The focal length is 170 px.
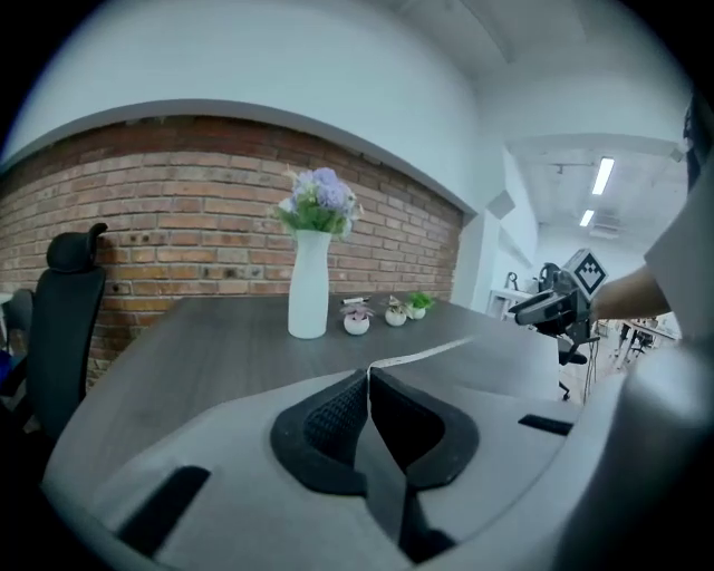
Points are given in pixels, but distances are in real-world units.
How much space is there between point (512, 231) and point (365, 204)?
229.2 centimetres

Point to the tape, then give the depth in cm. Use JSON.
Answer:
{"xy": [426, 352], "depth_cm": 35.3}

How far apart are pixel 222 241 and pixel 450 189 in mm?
1184

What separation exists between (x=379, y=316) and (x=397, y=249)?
495 mm

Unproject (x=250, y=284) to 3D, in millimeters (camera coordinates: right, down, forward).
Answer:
(-418, -2, 572)

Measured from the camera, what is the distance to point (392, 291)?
95.9cm

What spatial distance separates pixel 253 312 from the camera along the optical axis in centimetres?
44.4

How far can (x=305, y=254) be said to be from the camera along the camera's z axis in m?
0.334

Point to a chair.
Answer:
(63,325)

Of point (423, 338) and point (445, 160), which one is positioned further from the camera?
point (445, 160)

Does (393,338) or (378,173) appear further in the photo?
(378,173)

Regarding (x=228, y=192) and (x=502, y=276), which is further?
(x=502, y=276)

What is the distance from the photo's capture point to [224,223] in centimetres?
48.0

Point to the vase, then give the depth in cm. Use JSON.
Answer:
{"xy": [310, 298], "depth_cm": 34.8}

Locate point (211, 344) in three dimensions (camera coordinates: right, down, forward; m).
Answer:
(-0.301, 0.118, 0.263)

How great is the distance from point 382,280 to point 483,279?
98.1 centimetres

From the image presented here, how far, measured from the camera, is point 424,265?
1076mm

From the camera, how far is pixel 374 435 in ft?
0.519

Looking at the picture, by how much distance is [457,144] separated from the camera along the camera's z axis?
852 mm

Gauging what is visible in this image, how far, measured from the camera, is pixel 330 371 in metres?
0.265
